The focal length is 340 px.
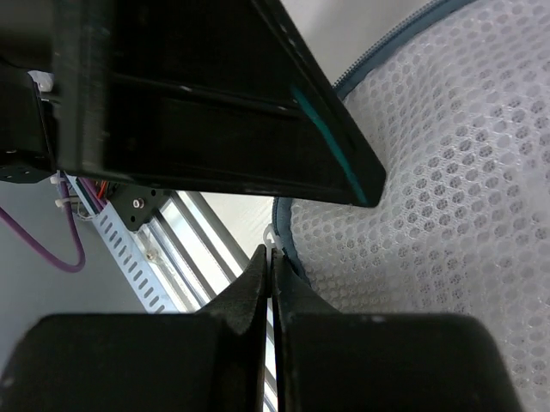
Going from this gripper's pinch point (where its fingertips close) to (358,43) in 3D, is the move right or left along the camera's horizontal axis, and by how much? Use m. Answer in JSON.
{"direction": "right", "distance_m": 0.062}

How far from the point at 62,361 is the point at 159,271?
33.0 centimetres

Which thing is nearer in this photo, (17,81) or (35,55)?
(35,55)

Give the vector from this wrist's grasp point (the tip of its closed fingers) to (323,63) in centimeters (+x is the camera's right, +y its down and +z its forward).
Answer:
(3.9, -12.6, 9.8)

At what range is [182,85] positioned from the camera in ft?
0.288

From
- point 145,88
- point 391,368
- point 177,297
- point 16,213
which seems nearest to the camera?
point 391,368

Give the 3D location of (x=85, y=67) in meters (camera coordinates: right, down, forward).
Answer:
(-0.042, -0.032, 0.075)

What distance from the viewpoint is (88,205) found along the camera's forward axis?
0.389 meters

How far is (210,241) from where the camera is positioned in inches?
12.24

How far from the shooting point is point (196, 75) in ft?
0.288

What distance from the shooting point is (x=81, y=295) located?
1.337ft

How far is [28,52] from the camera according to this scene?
0.114 m

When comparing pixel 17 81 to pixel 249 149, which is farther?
pixel 17 81

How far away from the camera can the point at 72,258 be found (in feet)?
1.337

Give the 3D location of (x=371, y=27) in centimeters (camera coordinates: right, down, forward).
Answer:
(6.8, -12.3, 22.9)

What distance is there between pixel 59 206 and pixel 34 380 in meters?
0.440

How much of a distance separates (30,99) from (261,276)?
262 millimetres

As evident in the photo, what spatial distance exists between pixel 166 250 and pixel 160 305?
60mm

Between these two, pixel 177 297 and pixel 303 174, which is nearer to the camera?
pixel 303 174

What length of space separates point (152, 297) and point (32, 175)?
160 mm

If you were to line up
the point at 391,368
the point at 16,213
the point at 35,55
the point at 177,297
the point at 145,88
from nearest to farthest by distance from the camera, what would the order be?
the point at 391,368 → the point at 145,88 → the point at 35,55 → the point at 177,297 → the point at 16,213

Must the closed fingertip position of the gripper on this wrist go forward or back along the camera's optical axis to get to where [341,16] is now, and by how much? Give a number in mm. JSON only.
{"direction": "forward", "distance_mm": 89}

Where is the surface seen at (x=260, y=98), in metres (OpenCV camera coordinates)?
(-0.003, -0.030, 0.093)

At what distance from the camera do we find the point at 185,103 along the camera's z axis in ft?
0.296

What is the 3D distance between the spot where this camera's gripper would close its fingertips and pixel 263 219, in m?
0.136

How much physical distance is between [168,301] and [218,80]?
29.8cm

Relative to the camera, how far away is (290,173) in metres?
0.100
